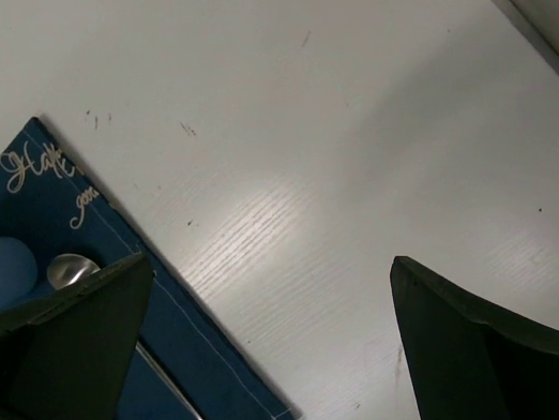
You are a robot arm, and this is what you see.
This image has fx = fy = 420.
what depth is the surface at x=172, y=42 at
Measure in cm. That's 35 centimetres.
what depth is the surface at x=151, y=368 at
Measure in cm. That's 40 centimetres.
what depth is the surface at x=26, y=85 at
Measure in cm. That's 38 centimetres.
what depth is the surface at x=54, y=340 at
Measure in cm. That's 9 centimetres.
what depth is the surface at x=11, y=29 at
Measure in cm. That's 38 centimetres.
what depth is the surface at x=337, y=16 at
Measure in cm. That's 32 centimetres.
